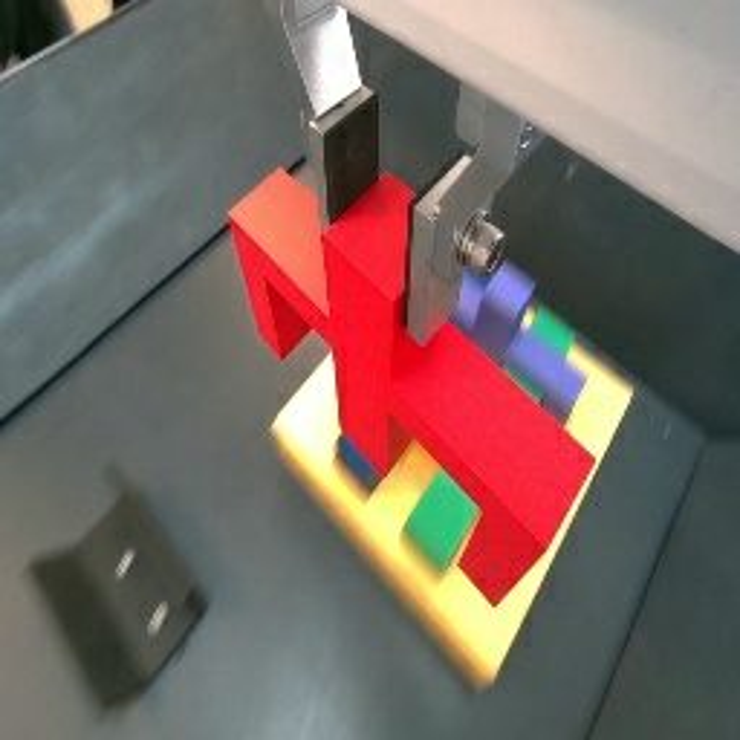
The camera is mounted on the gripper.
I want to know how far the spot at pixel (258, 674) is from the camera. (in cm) The image puts the spot at pixel (258, 674) at a depth of 36.5 cm.
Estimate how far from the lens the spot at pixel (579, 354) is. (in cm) The camera is separated from the spot at pixel (579, 354) by 42.4 cm.
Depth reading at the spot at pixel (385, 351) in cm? The range from the camera to the spot at pixel (385, 351) is 15.2 cm.
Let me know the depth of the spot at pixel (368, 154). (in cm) The image puts the spot at pixel (368, 154) at a depth of 14.7 cm.
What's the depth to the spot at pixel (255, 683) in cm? The spot at pixel (255, 683) is at a depth of 36.2 cm.
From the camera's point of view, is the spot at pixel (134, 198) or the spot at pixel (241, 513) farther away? Comparing the spot at pixel (241, 513) with the spot at pixel (134, 198), the object at greater depth is the spot at pixel (134, 198).
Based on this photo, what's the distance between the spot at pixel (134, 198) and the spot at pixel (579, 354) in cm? A straight line from the spot at pixel (134, 198) to the spot at pixel (579, 354) would be 49.6 cm long.
